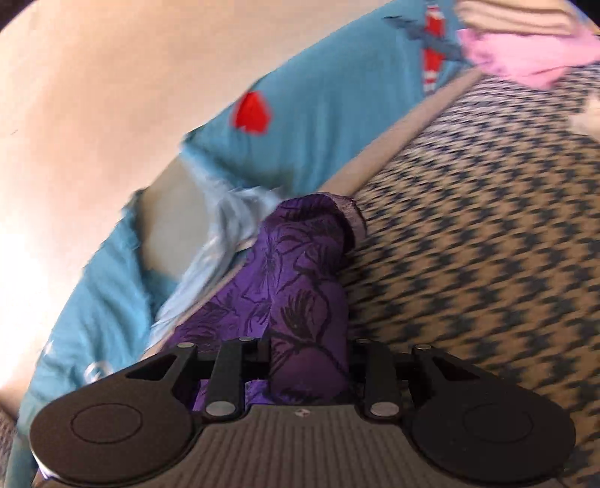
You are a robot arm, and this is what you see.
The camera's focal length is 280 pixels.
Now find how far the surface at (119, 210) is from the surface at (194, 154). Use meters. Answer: roughly 0.194 meters
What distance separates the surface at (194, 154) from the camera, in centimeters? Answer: 31.2 centimeters, roughly.
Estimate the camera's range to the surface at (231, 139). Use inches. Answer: That's 12.5 inches.
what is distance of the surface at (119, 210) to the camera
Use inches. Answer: Maybe 15.4 inches.
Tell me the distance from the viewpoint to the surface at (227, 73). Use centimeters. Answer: Close to 34.7 centimeters.
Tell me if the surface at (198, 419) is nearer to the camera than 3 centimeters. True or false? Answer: False.
